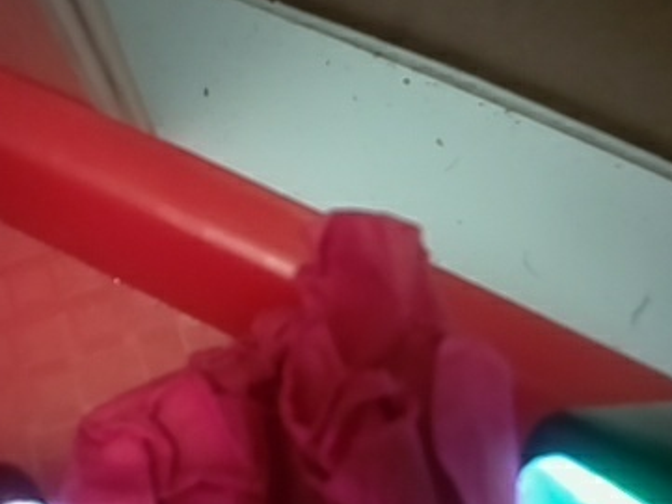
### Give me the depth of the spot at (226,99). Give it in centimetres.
10.9 centimetres

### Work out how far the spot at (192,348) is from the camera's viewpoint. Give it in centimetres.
8.9 centimetres

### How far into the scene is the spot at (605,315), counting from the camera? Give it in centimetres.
10.1 centimetres

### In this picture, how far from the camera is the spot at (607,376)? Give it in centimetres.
7.5 centimetres

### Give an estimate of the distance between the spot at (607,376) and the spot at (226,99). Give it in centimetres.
7.5 centimetres

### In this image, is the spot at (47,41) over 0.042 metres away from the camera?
yep

